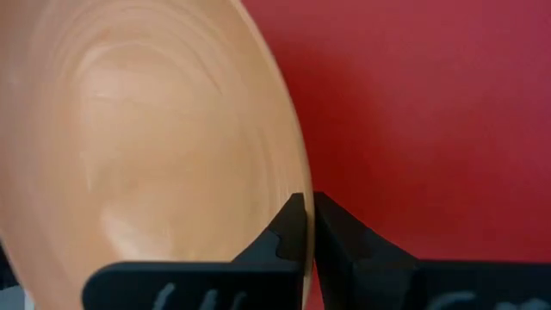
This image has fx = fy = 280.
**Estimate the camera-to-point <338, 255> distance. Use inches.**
approximately 2.6 in

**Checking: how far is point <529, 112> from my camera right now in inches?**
approximately 4.3 in

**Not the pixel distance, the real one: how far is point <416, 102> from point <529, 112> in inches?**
approximately 1.6 in

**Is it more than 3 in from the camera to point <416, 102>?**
yes

